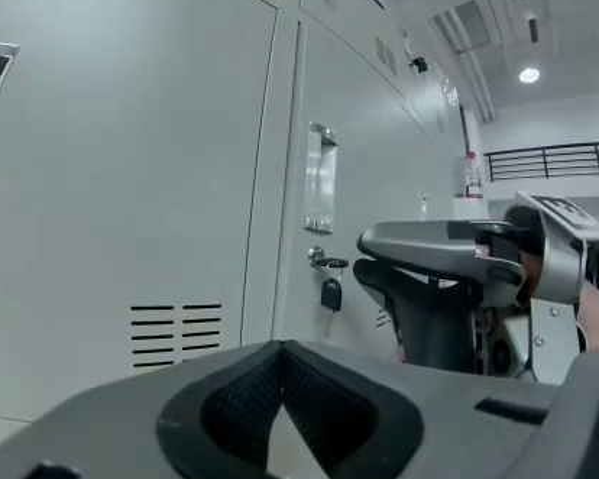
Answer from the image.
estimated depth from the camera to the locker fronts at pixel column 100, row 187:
10 cm
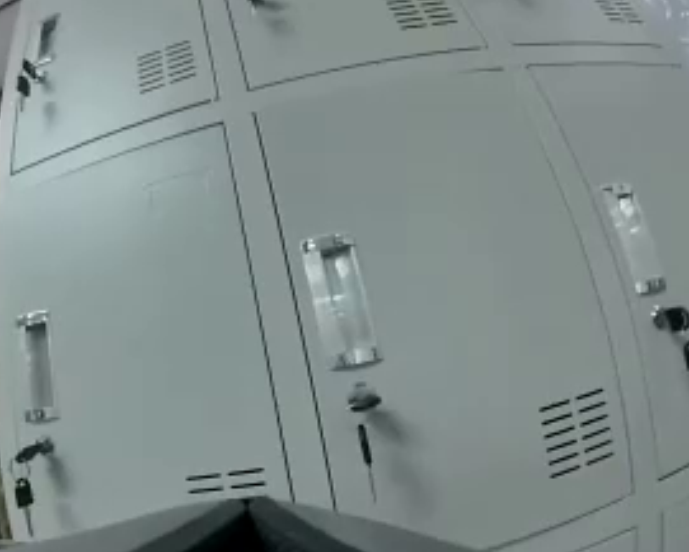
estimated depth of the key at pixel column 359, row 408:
28 cm
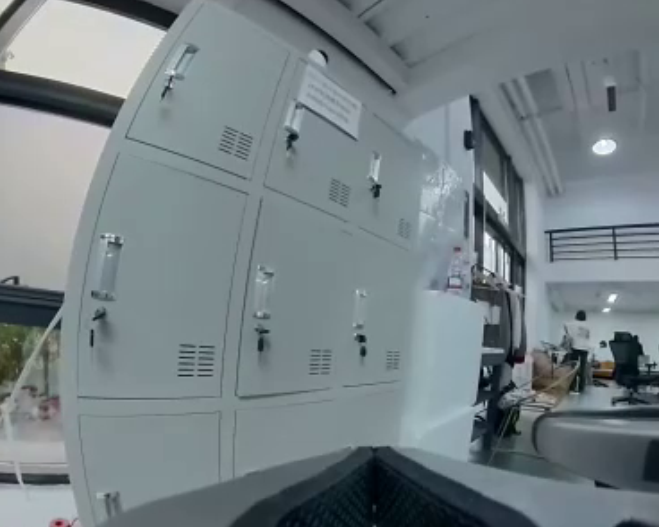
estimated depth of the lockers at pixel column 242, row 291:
55 cm
